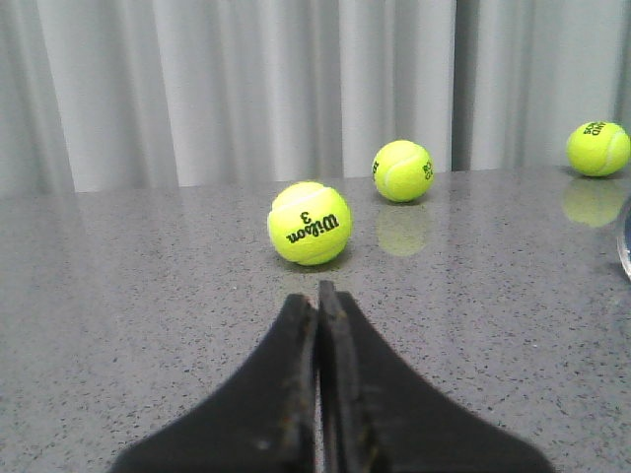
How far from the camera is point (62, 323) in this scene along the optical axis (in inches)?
13.22

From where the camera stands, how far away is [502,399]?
237 mm

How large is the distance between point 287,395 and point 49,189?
0.734m

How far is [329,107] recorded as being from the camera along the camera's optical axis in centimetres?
65.2

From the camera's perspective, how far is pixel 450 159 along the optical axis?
664 millimetres

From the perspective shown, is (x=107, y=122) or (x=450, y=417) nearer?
(x=450, y=417)

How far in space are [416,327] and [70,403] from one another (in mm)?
198

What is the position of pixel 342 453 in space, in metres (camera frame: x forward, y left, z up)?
(0.077, -0.004, -0.038)

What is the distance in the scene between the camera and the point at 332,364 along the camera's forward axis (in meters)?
0.094

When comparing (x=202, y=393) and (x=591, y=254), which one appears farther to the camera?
(x=591, y=254)

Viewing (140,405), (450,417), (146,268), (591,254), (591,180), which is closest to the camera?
(450,417)

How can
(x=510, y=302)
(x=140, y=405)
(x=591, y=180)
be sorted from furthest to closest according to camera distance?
(x=591, y=180), (x=510, y=302), (x=140, y=405)

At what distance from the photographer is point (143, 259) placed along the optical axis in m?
0.432

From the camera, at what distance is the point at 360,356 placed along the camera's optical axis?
0.085 m

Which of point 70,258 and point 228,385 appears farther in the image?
point 70,258

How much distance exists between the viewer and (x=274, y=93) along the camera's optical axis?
62.6 cm

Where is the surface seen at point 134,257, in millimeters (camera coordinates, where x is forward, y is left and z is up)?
(438, 164, -39)

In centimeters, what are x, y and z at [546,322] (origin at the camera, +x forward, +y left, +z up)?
(29.8, -14.1, -6.6)

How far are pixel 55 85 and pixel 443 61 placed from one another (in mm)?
488

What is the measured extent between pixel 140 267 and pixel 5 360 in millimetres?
132

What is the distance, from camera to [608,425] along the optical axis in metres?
0.217

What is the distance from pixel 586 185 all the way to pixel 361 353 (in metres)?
0.558

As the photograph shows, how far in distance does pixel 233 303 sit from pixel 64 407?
0.123 metres
